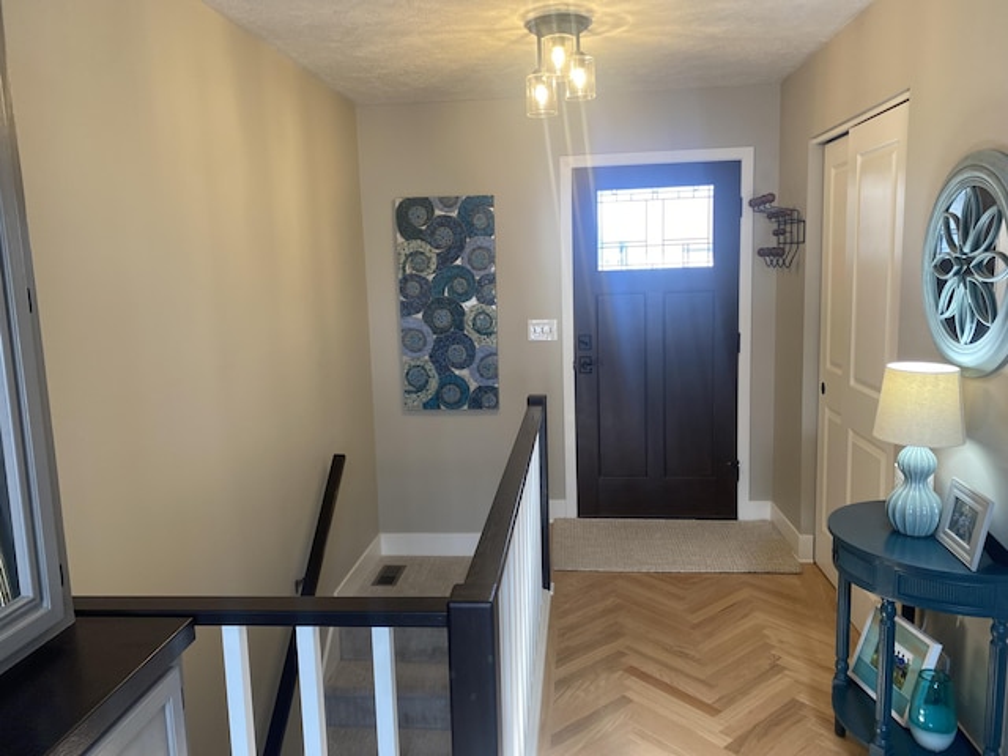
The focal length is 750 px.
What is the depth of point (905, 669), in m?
2.273
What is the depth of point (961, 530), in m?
1.996
